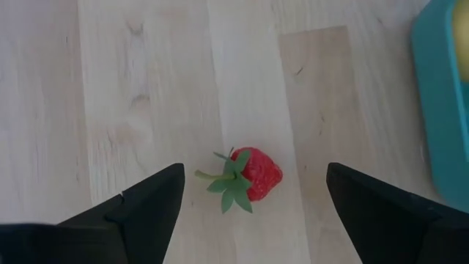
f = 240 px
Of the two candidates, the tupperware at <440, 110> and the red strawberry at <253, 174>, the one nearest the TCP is the red strawberry.
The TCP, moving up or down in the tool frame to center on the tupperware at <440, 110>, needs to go 0.023 m up.
